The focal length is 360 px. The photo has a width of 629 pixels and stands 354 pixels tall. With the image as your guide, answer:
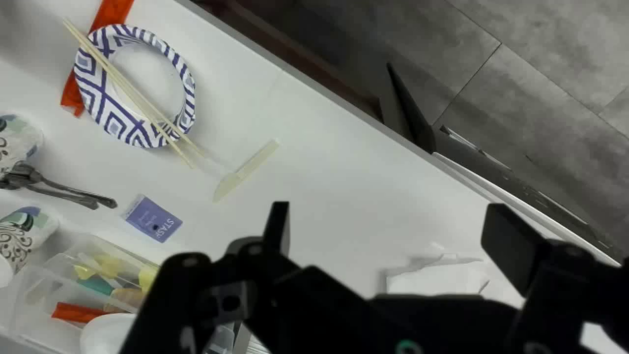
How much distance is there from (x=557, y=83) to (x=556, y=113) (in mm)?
107

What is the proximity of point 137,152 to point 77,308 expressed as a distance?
13.42 inches

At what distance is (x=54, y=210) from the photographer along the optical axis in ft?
1.947

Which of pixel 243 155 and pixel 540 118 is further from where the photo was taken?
pixel 540 118

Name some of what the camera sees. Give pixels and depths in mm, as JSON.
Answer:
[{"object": "pale knife-like utensil", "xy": [245, 169], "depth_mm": 526}, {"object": "table", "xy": [334, 196], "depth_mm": 538}, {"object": "bowl", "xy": [93, 105], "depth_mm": 457}, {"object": "chopsticks", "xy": [128, 89], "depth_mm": 474}, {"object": "purple packet", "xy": [152, 218], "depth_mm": 579}]

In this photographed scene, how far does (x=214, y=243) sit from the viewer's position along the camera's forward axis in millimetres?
602

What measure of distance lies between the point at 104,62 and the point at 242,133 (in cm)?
18.0

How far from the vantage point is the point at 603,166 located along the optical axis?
136.0 centimetres

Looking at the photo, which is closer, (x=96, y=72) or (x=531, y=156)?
(x=96, y=72)

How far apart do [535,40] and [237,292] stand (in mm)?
1380

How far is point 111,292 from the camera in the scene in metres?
0.629

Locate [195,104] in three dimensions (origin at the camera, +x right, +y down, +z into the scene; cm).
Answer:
(-16.1, -9.8, 48.1)

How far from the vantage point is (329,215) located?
0.555m

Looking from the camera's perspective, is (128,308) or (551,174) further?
(551,174)

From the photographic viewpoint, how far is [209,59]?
0.450m

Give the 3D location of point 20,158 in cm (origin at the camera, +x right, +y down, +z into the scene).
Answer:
(-39.7, -2.8, 48.6)

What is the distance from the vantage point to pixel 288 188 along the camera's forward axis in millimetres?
536

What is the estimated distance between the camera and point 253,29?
54.7cm
